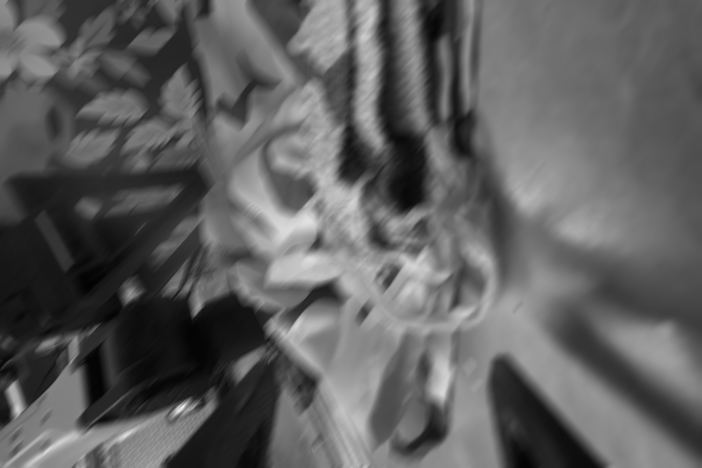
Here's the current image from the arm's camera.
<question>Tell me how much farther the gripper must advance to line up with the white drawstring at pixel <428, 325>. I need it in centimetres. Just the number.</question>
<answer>1.8</answer>
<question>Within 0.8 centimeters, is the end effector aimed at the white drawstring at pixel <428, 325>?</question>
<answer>no</answer>
